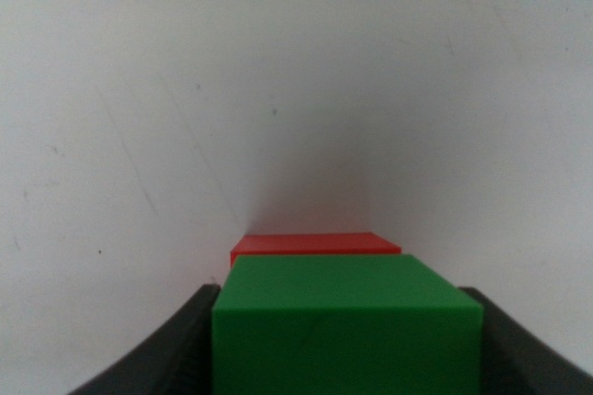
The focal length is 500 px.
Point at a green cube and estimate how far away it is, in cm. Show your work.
Location: (336, 324)
Opposite edges: (212, 324), (481, 324)
Apparent size = 481 − 212 = 269 px
Physical size ≈ 5.3 cm
Distance = focal length × physical size / apparent size = 500 × 5.3 / 269 = 9.9 cm
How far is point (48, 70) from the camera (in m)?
0.180
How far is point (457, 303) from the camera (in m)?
0.107
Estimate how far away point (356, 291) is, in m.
0.118
